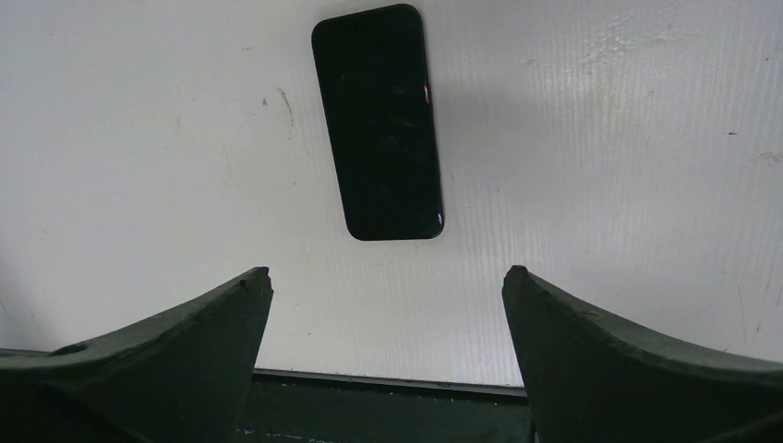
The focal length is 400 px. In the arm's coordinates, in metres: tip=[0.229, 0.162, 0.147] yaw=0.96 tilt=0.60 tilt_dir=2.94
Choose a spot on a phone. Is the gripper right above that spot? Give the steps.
Phone: at (367, 43)
Where the gripper would land: (432, 188)
Offset right in the image ≈ -0.044 m
Offset up in the image ≈ 0.090 m
Image right, in the arm's axes = (cos(yaw), sin(yaw)) = (cos(0.96), sin(0.96)) = (0.574, 0.819)
Image up, in the arm's axes = (-sin(yaw), cos(yaw)) = (-0.819, 0.574)
Move = offset right × image right + offset up × image up = -0.044 × (0.574, 0.819) + 0.090 × (-0.819, 0.574) = (-0.099, 0.016) m
Target = tip + move = (0.229, 0.162) + (-0.099, 0.016) = (0.130, 0.178) m
Length of the move = √((-0.099)² + 0.016²) = 0.100 m
Lined up (within 0.02 m)? 0.100 ≥ 0.02, so no
